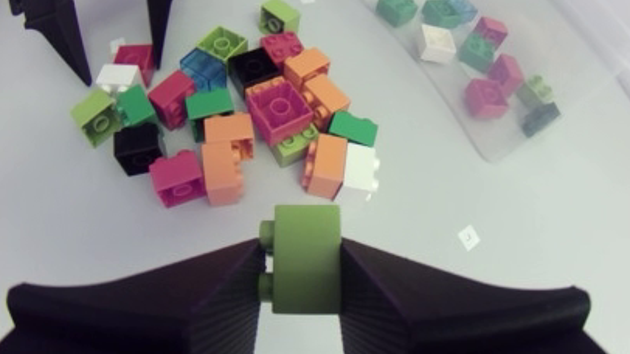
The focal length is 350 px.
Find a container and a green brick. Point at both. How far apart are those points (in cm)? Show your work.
Container: pixel (565, 62), depth: about 16.6 cm
Green brick: pixel (304, 241), depth: about 9.5 cm
Gap in the image plane: about 17.7 cm
Depth gap = 16.6 - 9.5 = 7.1 cm
Straight-line distance = sqrt(gap in the image plane^2 + depth gap^2) = sqrt(17.7^2 + 7.1^2) = 19.1 cm
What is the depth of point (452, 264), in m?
0.230
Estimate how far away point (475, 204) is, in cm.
25.7
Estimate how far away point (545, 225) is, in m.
0.255
